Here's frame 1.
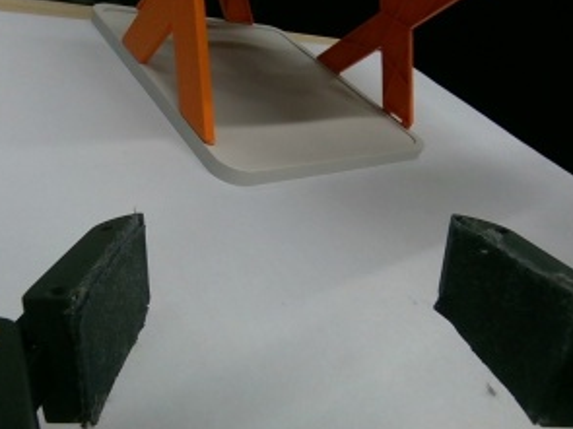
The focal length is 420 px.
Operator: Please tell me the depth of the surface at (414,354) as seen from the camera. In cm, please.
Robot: Maybe 22.0 cm.
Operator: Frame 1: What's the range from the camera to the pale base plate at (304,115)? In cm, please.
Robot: Close to 36.5 cm.
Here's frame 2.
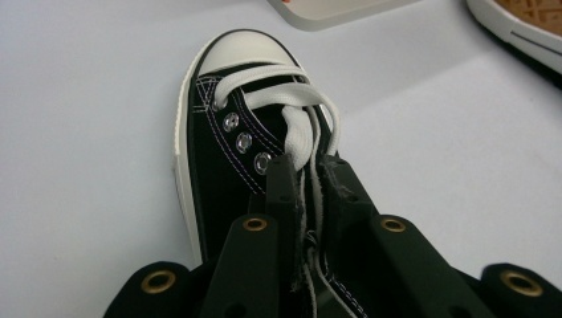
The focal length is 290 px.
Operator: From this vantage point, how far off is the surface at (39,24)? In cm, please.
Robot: That's 20.8 cm.
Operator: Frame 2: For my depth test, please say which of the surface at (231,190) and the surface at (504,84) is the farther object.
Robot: Farther: the surface at (504,84)
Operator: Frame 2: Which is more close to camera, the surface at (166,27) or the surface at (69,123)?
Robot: The surface at (69,123) is closer to the camera.
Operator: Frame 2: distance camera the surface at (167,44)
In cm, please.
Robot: Roughly 21.9 cm from the viewpoint.
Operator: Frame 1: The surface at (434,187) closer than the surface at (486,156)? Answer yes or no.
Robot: yes
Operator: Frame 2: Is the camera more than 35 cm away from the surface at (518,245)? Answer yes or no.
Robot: no
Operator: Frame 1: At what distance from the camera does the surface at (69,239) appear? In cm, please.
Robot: 18.7 cm, roughly.
